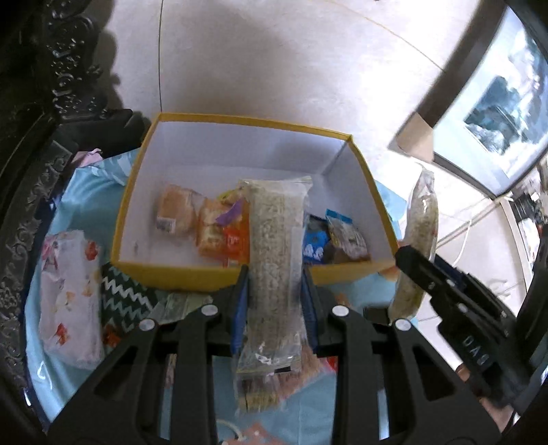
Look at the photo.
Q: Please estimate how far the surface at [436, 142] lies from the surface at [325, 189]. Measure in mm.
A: 279 mm
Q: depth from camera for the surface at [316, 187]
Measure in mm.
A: 408 mm
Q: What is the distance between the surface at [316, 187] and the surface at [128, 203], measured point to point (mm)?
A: 329 mm
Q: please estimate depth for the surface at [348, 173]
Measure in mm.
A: 346 mm
